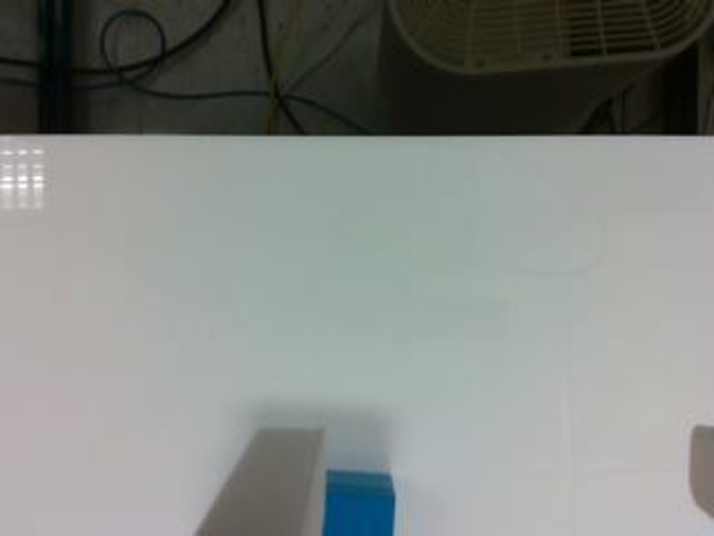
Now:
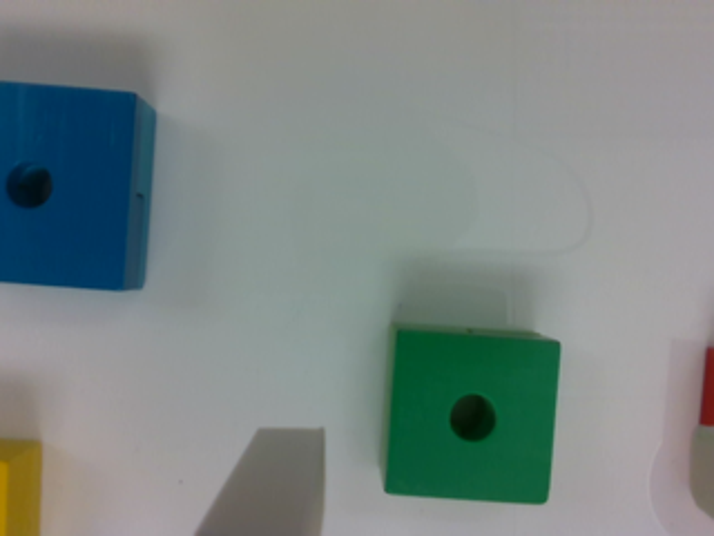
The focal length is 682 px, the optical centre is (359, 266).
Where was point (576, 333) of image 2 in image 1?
out of view
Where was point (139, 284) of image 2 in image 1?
out of view
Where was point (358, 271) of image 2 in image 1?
out of view
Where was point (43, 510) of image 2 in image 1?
out of view
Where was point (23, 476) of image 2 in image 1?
out of view
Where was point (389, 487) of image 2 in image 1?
out of view
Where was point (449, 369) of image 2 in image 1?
out of view
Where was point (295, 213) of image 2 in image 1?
out of view
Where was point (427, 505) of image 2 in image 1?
out of view
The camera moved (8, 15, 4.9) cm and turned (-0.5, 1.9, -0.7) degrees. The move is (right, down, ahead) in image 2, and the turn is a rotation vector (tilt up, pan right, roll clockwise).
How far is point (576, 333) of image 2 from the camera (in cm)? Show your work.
Same point in image 1: out of view, so can't triangulate
Estimated depth ≈ 26.6 cm
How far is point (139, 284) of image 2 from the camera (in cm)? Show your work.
Same point in image 1: out of view, so can't triangulate
Estimated depth ≈ 25.4 cm
